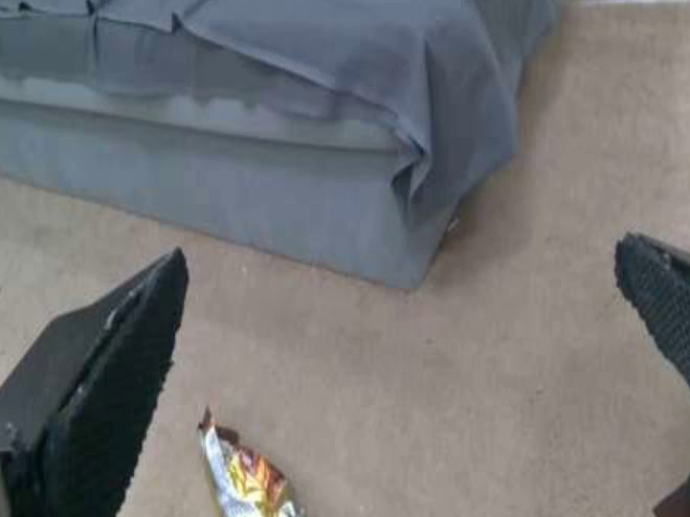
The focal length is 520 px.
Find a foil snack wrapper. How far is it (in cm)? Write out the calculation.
Location: (256, 507)
Endpoints: (220, 509), (291, 485)
Size in pixels = √((291 − 220)² + (509 − 485)²) = 75 px
Physical size ≈ 7.8 cm
Distance = focal length × physical size / size in pixels = 520 × 7.8 / 75 = 54.1 cm
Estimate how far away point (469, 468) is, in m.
0.53
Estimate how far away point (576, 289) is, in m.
0.67
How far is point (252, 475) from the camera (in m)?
0.56
